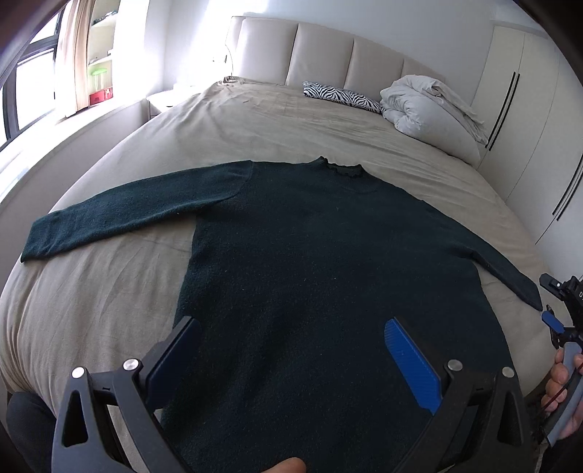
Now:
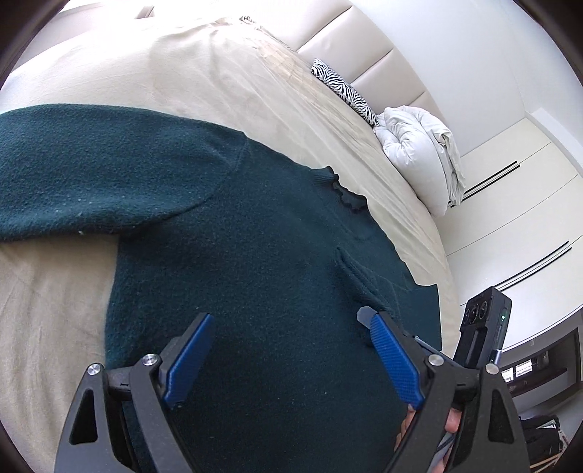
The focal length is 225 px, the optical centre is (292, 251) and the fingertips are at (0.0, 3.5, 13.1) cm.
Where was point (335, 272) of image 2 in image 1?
[337, 213]
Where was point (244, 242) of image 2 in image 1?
[262, 208]
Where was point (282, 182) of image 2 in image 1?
[284, 176]
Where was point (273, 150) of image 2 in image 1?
[274, 162]
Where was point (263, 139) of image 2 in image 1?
[267, 159]
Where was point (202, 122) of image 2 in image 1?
[224, 164]
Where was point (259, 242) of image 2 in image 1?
[273, 207]
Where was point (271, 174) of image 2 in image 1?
[275, 174]
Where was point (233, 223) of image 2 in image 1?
[253, 200]
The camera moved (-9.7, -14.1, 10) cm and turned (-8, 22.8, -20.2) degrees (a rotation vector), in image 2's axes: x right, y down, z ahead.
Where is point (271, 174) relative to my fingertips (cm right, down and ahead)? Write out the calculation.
In image 1: (275, 174)
Lens distortion: small
Corrected for the turn = (275, 174) rotated by (8, -22.8, 20.2) degrees = (215, 109)
Disparity in y = 109 − 174 = -65 px
Pixels from centre = 109 − 251 = -142 px
Depth = (focal length × move down − pixels from centre × move ahead) / disparity = (225 × (-14.1) − (-142) × 10) / (-65) = (-3172.5 − (-1420)) / (-65) = -1752.5 / (-65) = 27.0 cm
Right of the camera ≈ -2.6 cm
Down from the camera ≈ -9.6 cm
From the fingertips = (right, down, depth) − fingertips = (-2.6, -9.6, 27.0) − (0.0, 3.5, 13.1) = (-2.6, -13.1, 13.9) cm
If I closed now, would that point be between the fingertips? no
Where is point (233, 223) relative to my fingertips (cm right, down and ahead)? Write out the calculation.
In image 1: (253, 200)
Lens distortion: small
Corrected for the turn = (253, 200) rotated by (8, -22.8, 20.2) degrees = (178, 125)
Disparity in y = 125 − 223 = -98 px
Pixels from centre = 125 − 251 = -126 px
Depth = (focal length × move down − pixels from centre × move ahead) / disparity = (225 × (-14.1) − (-126) × 10) / (-98) = (-3172.5 − (-1260)) / (-98) = -1912.5 / (-98) = 19.5 cm
Right of the camera ≈ -5.3 cm
Down from the camera ≈ -2.4 cm
From the fingertips = (right, down, depth) − fingertips = (-5.3, -2.4, 19.5) − (0.0, 3.5, 13.1) = (-5.3, -5.9, 6.4) cm
If I closed now, would that point be between the fingertips? no
